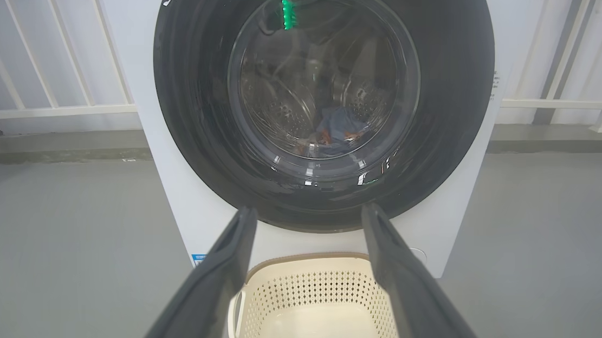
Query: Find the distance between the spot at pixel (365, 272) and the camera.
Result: 21.2 inches
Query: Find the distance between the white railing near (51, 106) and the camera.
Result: 42.7 inches
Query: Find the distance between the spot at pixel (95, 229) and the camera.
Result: 32.4 inches
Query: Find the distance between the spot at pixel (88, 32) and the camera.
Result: 38.0 inches
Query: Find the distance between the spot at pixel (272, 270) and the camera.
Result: 21.6 inches
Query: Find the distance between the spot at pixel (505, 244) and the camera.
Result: 27.6 inches
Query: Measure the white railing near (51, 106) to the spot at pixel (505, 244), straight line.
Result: 66.9 inches
